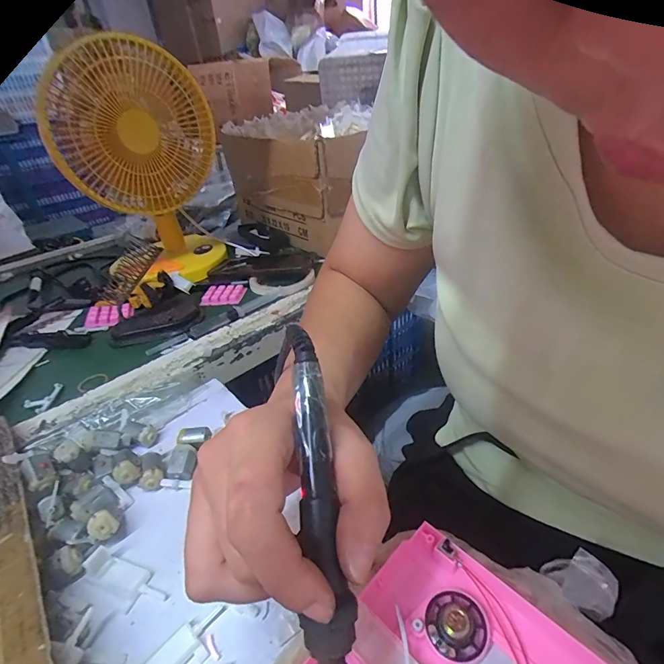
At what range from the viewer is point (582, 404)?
19.6 centimetres

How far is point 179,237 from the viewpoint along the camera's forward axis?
78.1cm

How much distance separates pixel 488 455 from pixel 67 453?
349 mm

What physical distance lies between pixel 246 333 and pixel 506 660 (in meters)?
0.381

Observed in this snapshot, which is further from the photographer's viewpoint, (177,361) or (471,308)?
(177,361)

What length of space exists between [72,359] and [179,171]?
0.314 metres

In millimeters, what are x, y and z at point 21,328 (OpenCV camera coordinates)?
(-428, -4, 551)

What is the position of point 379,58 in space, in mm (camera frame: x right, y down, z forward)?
(125, -722, 1052)

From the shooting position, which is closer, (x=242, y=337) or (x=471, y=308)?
(x=471, y=308)

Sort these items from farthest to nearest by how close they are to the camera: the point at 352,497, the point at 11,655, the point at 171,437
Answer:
1. the point at 171,437
2. the point at 11,655
3. the point at 352,497

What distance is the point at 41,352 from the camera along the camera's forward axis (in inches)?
20.11

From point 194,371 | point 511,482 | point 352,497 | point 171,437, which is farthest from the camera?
point 194,371

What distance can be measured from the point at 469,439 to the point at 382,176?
0.789 ft

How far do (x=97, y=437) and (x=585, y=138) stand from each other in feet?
1.294

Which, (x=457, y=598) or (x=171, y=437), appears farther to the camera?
(x=171, y=437)

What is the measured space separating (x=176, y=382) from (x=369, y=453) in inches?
11.57

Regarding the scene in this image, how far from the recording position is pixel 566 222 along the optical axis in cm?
19.2

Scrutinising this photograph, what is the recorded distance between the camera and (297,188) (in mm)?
645

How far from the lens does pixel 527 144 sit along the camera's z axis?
0.196 metres

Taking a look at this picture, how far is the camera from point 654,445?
17.7 cm

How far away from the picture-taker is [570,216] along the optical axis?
0.191 m

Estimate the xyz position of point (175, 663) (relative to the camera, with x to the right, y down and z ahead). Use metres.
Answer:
(-0.088, 0.186, 0.224)

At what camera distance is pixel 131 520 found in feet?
0.996
